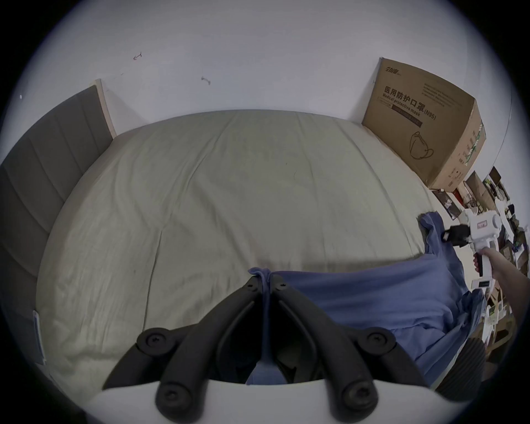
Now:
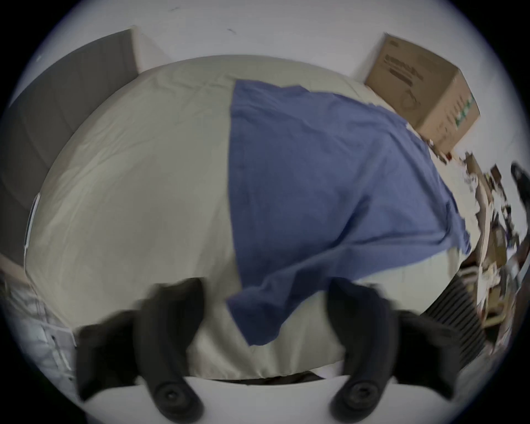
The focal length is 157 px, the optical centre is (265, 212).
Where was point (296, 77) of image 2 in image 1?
[294, 164]
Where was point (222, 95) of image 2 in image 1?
[193, 267]
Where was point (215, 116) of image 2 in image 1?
hidden
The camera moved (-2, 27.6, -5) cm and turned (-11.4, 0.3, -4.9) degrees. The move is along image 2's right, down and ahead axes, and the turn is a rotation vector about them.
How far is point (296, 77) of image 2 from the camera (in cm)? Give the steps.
In image 1: (294, 164)
Lens distortion: too large to triangulate
Depth ≈ 39.8 cm
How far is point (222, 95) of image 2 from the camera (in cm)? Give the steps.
In image 1: (193, 267)
Lens distortion: too large to triangulate
Depth ≈ 26.2 cm
